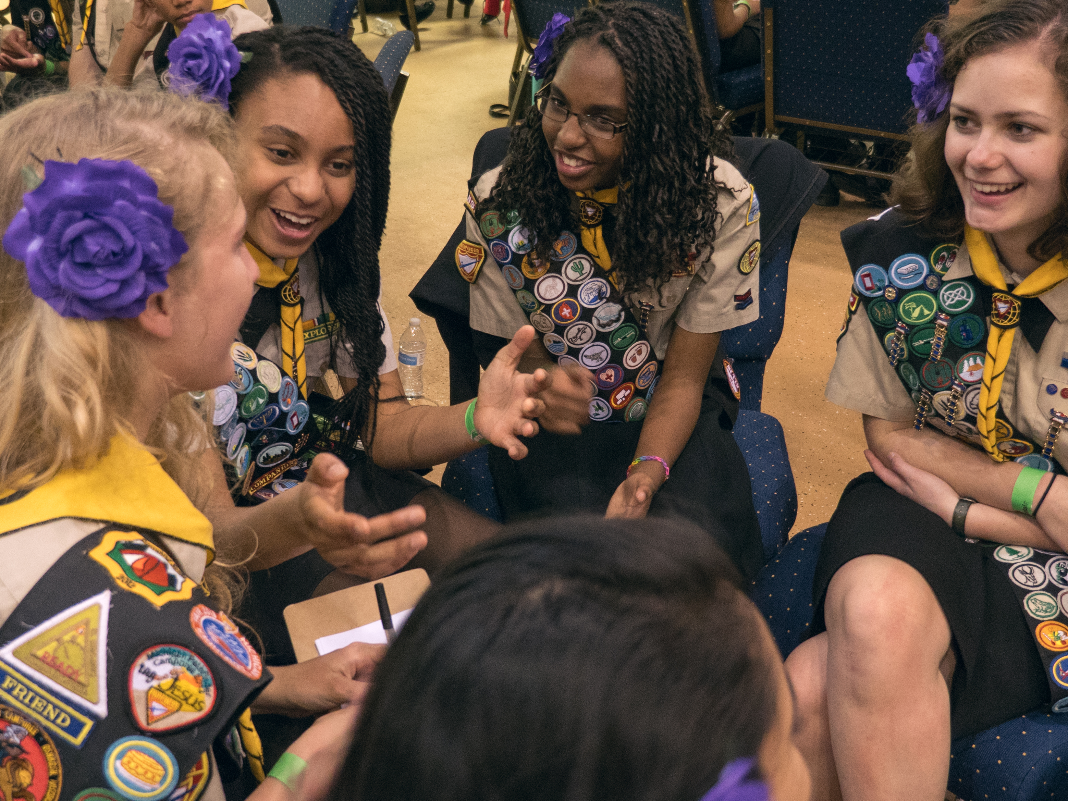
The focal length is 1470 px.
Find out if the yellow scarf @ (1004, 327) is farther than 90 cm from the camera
yes
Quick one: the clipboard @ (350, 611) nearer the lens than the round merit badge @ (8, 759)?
no
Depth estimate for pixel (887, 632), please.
roughly 122 cm
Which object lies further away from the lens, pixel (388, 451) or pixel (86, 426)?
pixel (388, 451)
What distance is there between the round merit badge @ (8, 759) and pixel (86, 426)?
roughly 21 cm
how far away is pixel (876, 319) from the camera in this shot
roughly 143 cm
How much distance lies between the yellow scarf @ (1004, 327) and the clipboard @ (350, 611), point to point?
roughly 65 cm
